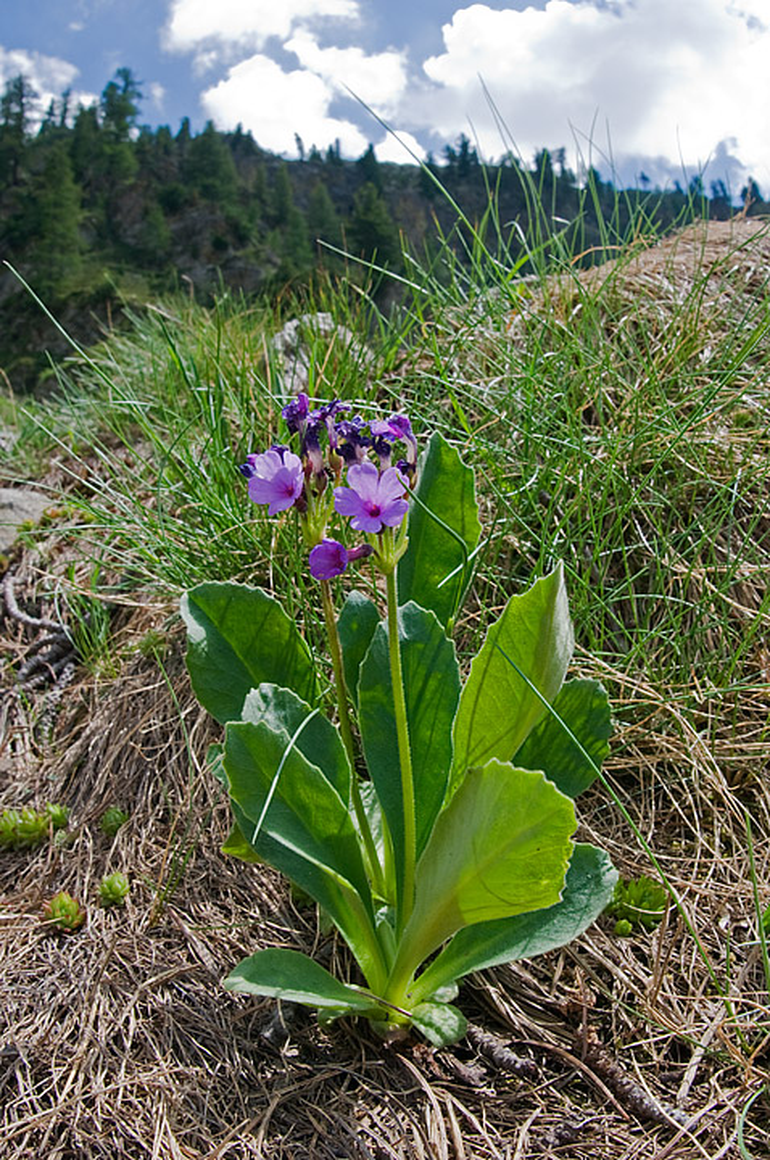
From this vantage point, how far off is the flower stalk @ (401, 753), in meters?
0.244
From this vantage point, how far off is the twig @ (627, 1086), in meters?
0.257
From this vantage point, how far off is the green leaf @ (421, 717), in meters?
0.286
From this vantage point, how far off is the rosette of leaves @ (463, 774), in meters?
0.287
How far should the jaws open to grab the green leaf @ (421, 717), in meters?
0.026
Looking at the picture, what's the actual width of the twig @ (627, 1086), in meters?
0.006
How wide should I open the fingers to get around the flower stalk @ (401, 753), in meters?
0.003
